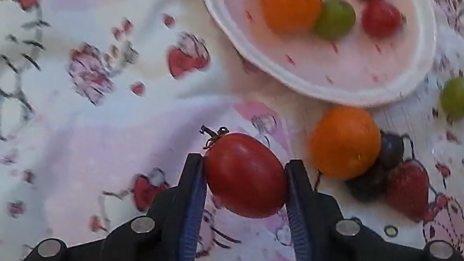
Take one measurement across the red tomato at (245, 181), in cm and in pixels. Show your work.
Real size ~ 3.1 cm
Edges: (241, 132), (249, 217)
Apparent size = sqrt((249 - 241)**2 + (217 - 132)**2) = 85 px
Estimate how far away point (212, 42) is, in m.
0.199
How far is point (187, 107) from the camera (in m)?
0.179
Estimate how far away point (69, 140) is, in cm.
15.2
